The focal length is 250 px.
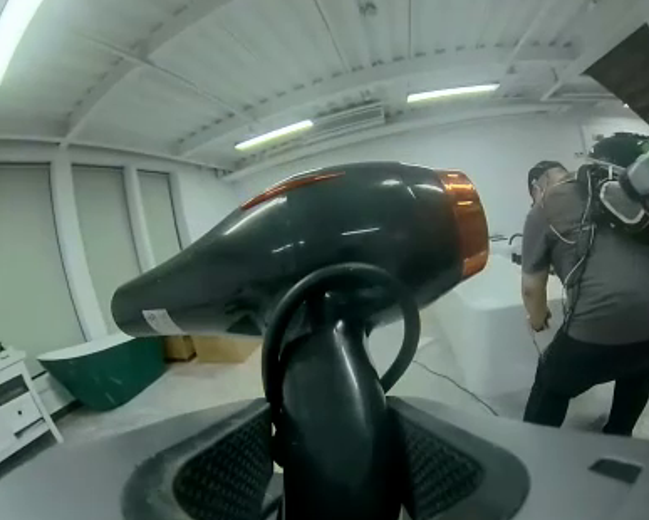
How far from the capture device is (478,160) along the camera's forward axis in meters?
3.846

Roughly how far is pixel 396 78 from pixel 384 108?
1111 millimetres

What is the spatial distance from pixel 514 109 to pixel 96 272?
640.8 centimetres

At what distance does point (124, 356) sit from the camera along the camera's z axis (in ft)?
6.495

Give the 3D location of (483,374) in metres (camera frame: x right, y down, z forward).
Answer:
(1.011, 0.717, 1.350)

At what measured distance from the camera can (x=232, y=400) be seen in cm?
183.2

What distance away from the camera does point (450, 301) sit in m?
1.961

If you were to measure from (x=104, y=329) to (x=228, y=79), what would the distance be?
3.153 m

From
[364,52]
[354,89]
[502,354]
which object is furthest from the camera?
[354,89]

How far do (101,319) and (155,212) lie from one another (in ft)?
6.178

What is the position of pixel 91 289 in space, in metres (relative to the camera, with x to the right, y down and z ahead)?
(-2.655, 0.293, 2.282)

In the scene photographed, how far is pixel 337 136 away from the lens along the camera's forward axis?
13.617 feet

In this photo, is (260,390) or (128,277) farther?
(128,277)

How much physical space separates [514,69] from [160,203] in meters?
5.294

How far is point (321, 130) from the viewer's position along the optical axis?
4.001 meters

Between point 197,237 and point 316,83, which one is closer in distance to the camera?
point 316,83

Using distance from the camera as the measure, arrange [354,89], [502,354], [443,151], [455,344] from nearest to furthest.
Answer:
[502,354]
[455,344]
[354,89]
[443,151]

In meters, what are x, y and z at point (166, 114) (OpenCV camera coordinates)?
(-1.965, -1.847, 2.679)

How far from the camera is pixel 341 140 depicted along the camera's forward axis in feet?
13.642

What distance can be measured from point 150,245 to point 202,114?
193.4 cm

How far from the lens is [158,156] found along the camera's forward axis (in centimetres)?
352.7

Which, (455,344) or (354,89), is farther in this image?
(354,89)

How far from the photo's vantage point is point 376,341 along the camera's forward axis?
8.165 feet
